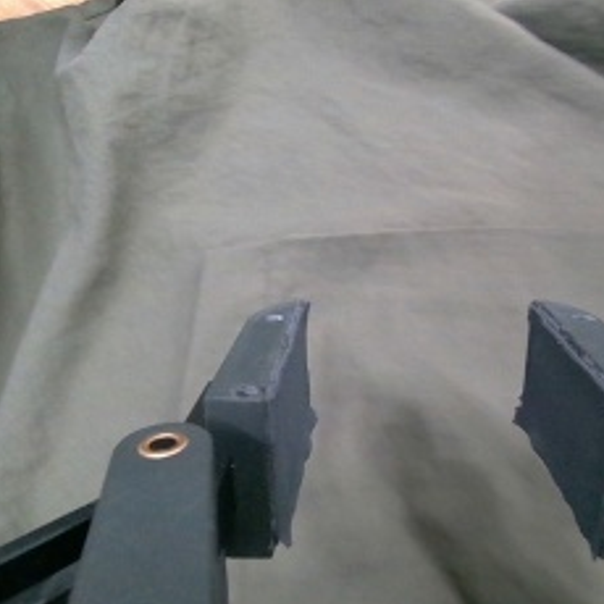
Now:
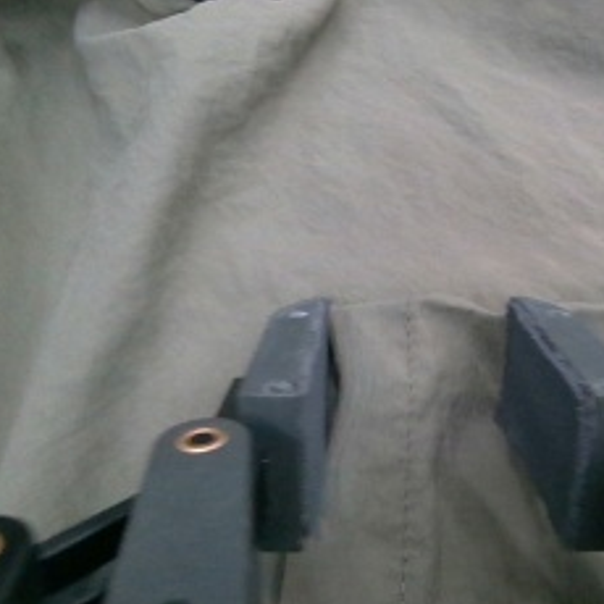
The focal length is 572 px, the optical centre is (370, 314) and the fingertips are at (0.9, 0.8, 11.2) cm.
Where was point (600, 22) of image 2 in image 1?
[441, 41]
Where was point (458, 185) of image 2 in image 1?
[332, 166]
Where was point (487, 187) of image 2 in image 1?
[352, 166]
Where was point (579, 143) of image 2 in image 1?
[424, 130]
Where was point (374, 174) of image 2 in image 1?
[271, 164]
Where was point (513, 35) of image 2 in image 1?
[383, 56]
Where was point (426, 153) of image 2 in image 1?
[311, 147]
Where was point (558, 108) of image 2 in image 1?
[413, 107]
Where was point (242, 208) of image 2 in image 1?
[177, 195]
